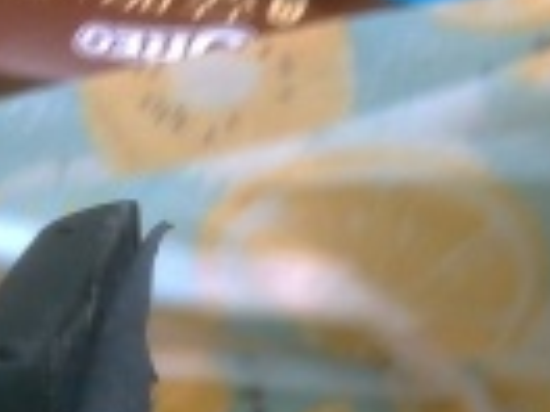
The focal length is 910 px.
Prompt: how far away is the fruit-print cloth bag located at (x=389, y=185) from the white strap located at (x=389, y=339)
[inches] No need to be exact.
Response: It's about 1 inch.

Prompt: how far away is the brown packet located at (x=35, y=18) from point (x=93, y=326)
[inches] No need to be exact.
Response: It's about 6 inches.

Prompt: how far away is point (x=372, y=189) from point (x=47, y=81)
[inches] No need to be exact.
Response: It's about 3 inches.

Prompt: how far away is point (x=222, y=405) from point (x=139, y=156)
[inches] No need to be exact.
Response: It's about 2 inches.

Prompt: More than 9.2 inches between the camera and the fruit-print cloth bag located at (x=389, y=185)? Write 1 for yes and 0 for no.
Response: 0

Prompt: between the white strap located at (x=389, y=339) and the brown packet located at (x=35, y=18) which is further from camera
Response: The brown packet, by depth.

